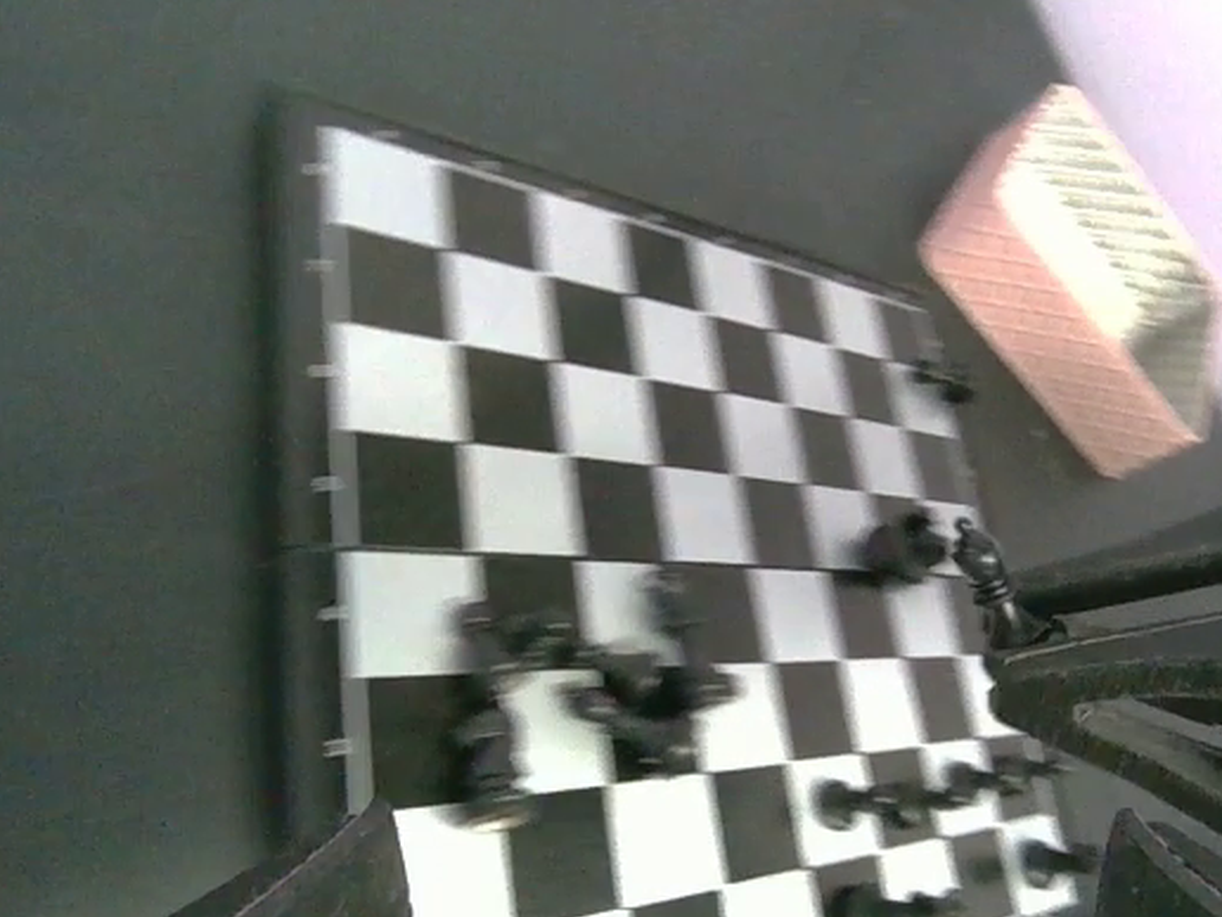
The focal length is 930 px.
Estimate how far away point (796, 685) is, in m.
0.299
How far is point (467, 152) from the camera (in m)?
0.291
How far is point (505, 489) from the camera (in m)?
0.258
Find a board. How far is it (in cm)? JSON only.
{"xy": [560, 389], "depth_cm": 28.1}
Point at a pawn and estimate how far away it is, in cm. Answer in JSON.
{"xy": [865, 915], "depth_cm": 27.4}
